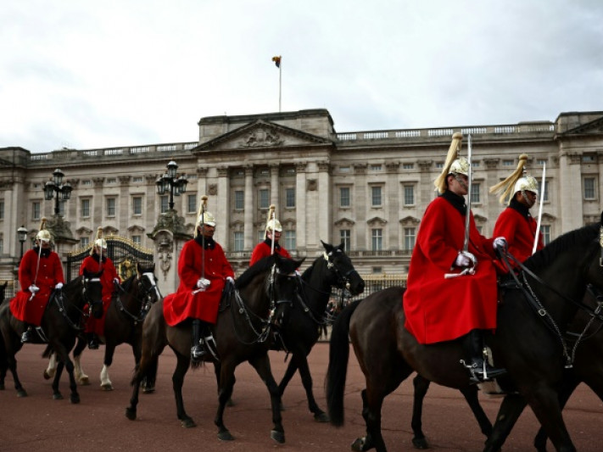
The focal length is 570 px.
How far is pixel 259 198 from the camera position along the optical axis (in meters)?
52.1

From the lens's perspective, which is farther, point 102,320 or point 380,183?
point 380,183

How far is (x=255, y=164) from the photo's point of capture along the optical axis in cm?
5114

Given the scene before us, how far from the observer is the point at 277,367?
1449cm

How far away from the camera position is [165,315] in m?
8.53

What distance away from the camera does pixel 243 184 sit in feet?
171

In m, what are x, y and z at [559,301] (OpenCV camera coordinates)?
(2.27, 0.66, 4.94)

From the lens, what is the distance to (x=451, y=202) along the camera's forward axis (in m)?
5.50

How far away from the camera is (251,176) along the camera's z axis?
51276mm

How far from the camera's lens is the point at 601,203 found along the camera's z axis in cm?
4547

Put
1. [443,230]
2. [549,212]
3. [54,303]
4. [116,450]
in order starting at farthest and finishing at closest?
[549,212] → [54,303] → [116,450] → [443,230]

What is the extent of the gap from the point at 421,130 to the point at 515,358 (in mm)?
47092

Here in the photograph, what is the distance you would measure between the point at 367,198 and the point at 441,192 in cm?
4477

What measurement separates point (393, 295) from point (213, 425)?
3.46 meters

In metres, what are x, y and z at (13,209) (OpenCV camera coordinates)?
(-29.18, -1.72, 58.14)

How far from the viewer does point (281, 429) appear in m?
6.92

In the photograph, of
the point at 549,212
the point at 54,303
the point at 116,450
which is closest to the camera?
the point at 116,450

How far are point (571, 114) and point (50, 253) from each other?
45.0 metres

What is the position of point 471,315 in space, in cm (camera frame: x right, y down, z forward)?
(148, 77, 490)

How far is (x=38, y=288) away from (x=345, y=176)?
4125cm

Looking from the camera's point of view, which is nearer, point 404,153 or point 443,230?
point 443,230

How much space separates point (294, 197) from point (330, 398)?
45.0 meters

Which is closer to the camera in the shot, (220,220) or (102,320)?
(102,320)
